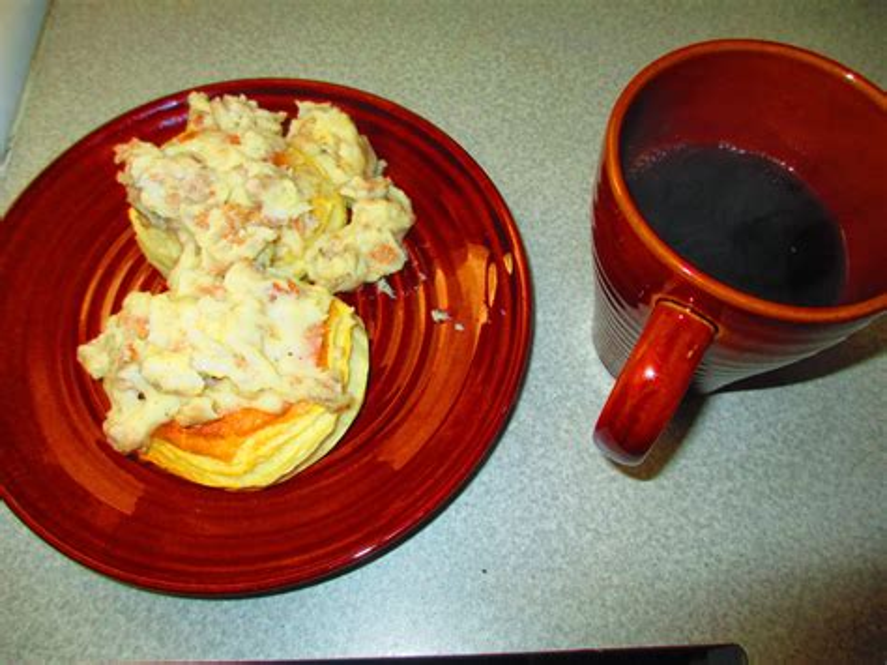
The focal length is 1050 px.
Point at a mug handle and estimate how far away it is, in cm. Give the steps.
Pixel: (652, 383)
Opposite edges: (612, 459), (689, 310)
Size in the image = √((689 − 612)² + (459 − 310)²) = 168 px
Physical size ≈ 5.1 cm
Distance from the camera = focal length × physical size ÷ size in the image = 1050 × 5.1 ÷ 168 = 31.9 cm
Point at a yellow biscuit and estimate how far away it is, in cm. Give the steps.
Pixel: (270, 433)
Opposite edges: (182, 476), (367, 364)
Size in the image = √((367 − 182)² + (476 − 364)²) = 216 px
Physical size ≈ 7.9 cm
Distance from the camera = focal length × physical size ÷ size in the image = 1050 × 7.9 ÷ 216 = 38.4 cm
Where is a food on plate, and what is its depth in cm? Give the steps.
Pixel: (246, 291)
Opposite edges: (197, 482), (298, 103)
Size in the image = √((298 − 197)² + (482 − 103)²) = 392 px
Physical size ≈ 14.8 cm
Distance from the camera = focal length × physical size ÷ size in the image = 1050 × 14.8 ÷ 392 = 39.6 cm
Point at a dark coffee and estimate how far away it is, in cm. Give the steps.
Pixel: (741, 221)
Opposite edges: (635, 163), (843, 280)
Size in the image = √((843 − 635)² + (280 − 163)²) = 239 px
Physical size ≈ 8.5 cm
Distance from the camera = focal length × physical size ÷ size in the image = 1050 × 8.5 ÷ 239 = 37.3 cm
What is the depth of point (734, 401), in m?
0.44
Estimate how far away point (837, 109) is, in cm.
36.2
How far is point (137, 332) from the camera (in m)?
0.39
